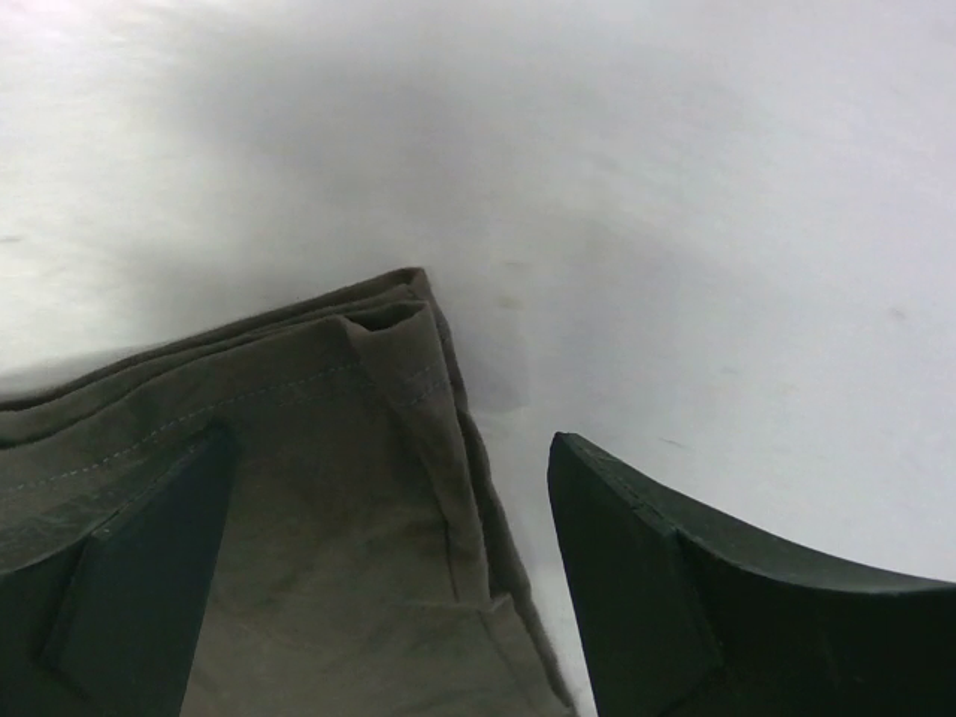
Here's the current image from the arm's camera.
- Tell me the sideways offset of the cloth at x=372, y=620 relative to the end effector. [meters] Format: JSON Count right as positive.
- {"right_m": -0.005}
